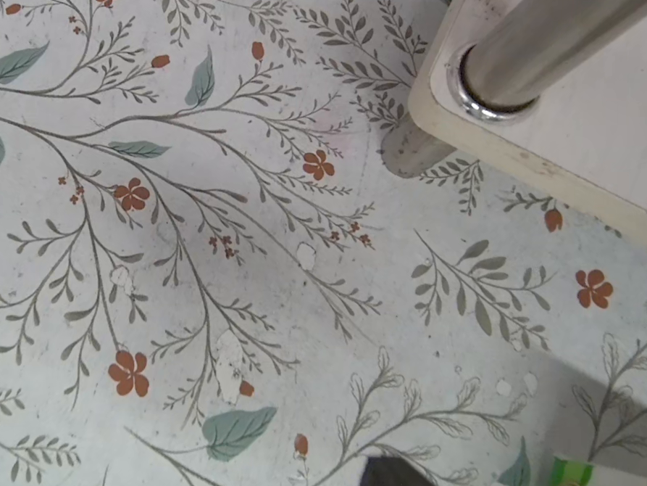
Can you tell how much farther the camera is from the point at (x=445, y=220) than from the point at (x=57, y=474)?

approximately 7.3 cm

From this vantage point, how far off is the point at (x=227, y=113)?

approximately 23.3 cm

From the point at (x=21, y=249), how far is the point at (x=550, y=15)?

approximately 20.5 cm

Estimate the camera's range to the point at (x=441, y=332).

approximately 24.1 cm

Which is farther from the spot the photo was taken from, the point at (x=566, y=471) or the point at (x=550, y=15)?

the point at (x=566, y=471)

How far away from the viewer does the point at (x=21, y=249) sit?

approximately 19.0 cm

Could you tell me how far apart the point at (x=441, y=332) and the point at (x=57, y=474) really are?

approximately 17.1 cm

